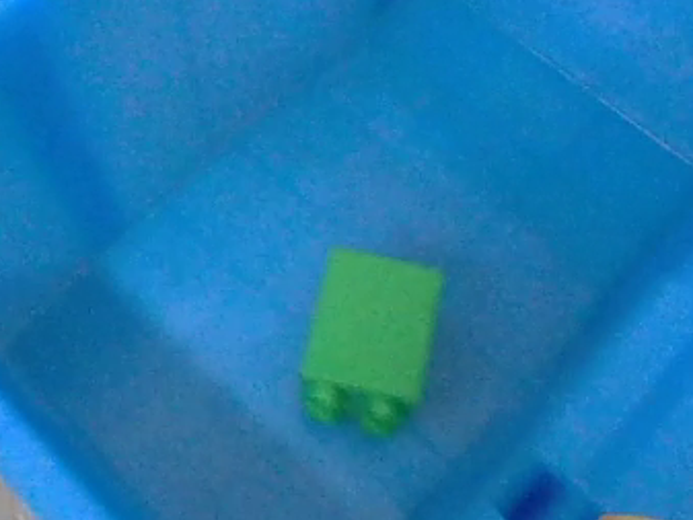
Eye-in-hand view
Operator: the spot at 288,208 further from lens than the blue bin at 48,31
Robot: Yes
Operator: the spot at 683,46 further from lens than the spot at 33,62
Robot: Yes
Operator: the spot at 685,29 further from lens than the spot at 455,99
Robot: No
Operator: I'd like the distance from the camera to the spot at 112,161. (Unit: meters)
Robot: 0.229 m
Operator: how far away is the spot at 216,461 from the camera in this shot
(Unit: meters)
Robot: 0.231 m
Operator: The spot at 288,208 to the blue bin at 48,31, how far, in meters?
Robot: 0.107 m
